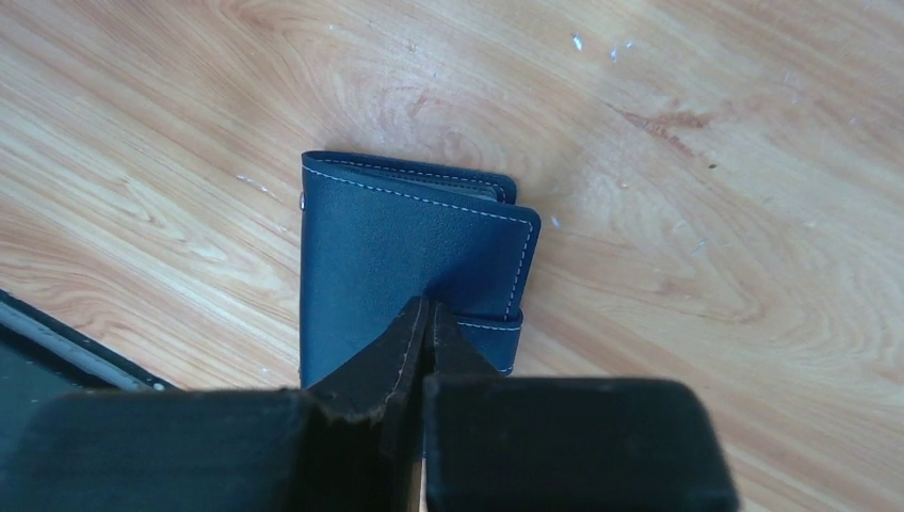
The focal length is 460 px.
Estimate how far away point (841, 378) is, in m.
0.15
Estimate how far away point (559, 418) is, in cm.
3.3
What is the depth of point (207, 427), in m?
0.03
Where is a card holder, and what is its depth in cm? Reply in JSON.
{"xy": [419, 229], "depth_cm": 14.0}
